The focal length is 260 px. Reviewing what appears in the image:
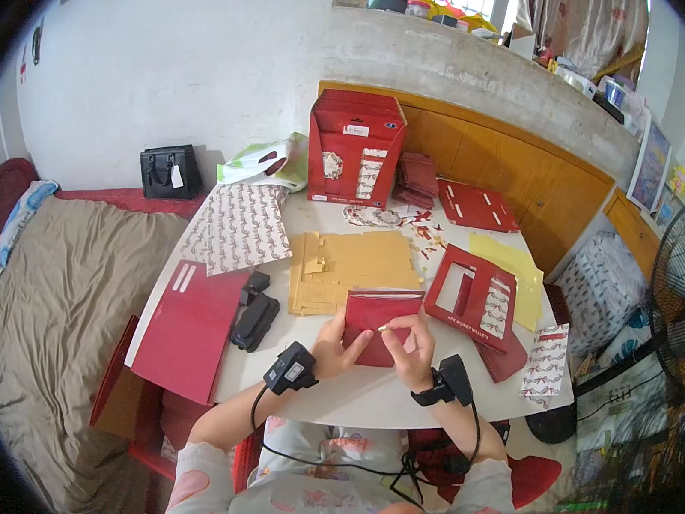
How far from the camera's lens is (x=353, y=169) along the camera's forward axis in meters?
0.581

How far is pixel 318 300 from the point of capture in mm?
471

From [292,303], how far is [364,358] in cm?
18.3

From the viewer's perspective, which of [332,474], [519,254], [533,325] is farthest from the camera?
[519,254]

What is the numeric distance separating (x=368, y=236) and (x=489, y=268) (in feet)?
0.966

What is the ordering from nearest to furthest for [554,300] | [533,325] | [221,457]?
[221,457] < [533,325] < [554,300]

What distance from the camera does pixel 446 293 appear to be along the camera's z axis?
0.485 metres

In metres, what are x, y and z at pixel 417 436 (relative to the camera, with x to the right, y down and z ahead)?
(0.184, 0.459, 0.535)

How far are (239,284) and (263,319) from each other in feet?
0.290

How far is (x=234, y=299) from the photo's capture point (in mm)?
445

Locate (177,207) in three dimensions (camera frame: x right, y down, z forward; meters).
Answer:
(-0.611, -0.182, 0.818)

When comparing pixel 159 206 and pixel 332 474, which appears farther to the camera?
pixel 159 206

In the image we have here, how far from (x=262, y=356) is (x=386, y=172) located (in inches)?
18.22

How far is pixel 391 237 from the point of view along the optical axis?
59.9cm

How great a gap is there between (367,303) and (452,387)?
6.48 inches

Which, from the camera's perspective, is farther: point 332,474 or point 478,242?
point 478,242

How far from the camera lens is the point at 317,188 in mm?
635

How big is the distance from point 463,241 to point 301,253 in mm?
404

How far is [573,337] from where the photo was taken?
0.937 m

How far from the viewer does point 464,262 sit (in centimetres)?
55.4

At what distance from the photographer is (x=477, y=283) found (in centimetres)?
50.1

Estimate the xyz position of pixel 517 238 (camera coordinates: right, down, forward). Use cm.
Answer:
(51.4, -5.7, 65.1)

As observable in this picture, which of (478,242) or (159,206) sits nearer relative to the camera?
(478,242)
